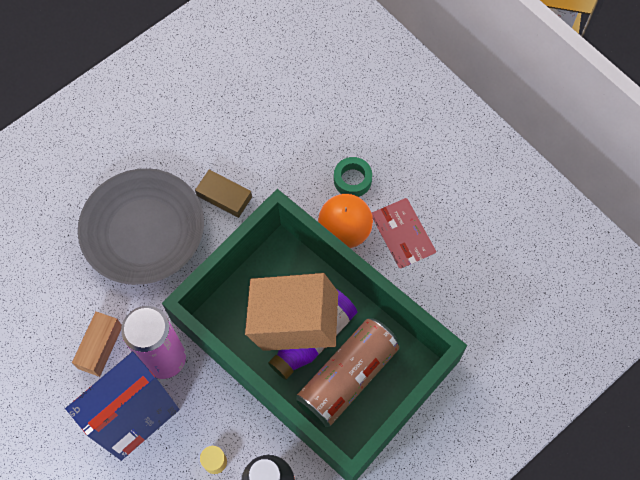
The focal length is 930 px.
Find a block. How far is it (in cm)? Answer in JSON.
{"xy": [97, 344], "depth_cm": 112.0}
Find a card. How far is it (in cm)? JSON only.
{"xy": [403, 233], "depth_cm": 120.3}
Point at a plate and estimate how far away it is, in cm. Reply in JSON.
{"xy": [140, 226], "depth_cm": 120.9}
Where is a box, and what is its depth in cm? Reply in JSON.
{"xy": [123, 407], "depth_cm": 96.4}
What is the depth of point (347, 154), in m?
1.248
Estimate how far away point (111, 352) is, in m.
1.150
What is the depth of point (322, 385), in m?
1.075
